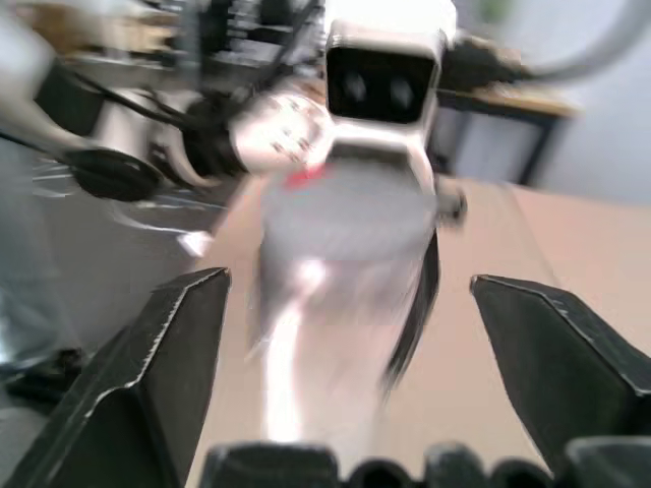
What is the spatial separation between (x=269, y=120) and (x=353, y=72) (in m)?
0.133

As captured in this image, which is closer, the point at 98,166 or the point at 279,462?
the point at 279,462

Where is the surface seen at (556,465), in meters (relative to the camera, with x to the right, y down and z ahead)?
(0.043, 0.040, 0.071)

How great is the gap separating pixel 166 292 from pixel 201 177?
0.791ft

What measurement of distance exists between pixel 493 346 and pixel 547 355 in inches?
0.90

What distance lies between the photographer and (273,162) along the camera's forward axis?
272mm

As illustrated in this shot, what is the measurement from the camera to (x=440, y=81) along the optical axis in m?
0.146

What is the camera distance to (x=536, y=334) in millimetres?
78

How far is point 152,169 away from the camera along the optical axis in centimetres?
28.7

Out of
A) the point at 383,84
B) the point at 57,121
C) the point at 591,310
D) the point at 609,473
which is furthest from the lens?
the point at 57,121

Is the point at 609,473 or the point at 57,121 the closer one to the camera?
the point at 609,473

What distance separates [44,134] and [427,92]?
0.252m

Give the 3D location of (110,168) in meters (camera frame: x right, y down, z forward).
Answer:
(-0.143, -0.051, 0.272)

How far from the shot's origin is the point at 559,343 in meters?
0.071

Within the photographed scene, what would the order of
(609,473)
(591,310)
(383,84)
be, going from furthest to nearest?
(383,84), (591,310), (609,473)

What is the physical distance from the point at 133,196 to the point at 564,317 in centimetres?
29.6

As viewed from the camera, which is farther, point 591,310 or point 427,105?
point 427,105

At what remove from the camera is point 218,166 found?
29.1cm

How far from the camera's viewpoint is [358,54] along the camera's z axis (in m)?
0.136

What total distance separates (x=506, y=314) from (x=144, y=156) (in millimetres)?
266

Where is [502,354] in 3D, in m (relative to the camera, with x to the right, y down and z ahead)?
(0.042, 0.025, 0.091)

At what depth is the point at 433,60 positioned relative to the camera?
13.3 centimetres

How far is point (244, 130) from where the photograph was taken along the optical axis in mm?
273
